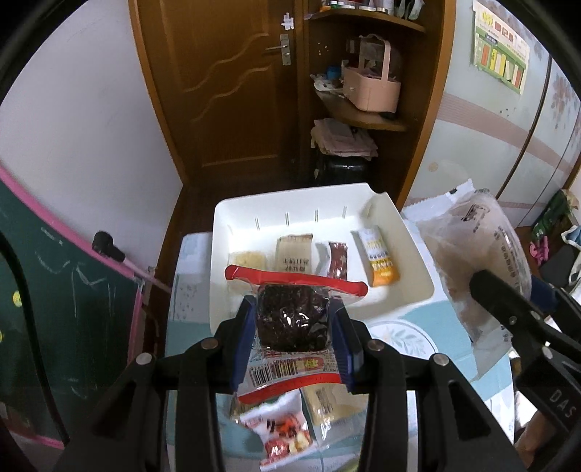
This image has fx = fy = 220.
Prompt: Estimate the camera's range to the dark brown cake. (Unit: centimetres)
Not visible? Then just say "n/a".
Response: roughly 11.2 cm

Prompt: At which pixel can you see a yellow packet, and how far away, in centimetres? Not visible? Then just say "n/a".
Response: (326, 399), 24.4 cm

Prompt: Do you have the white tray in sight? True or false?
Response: true

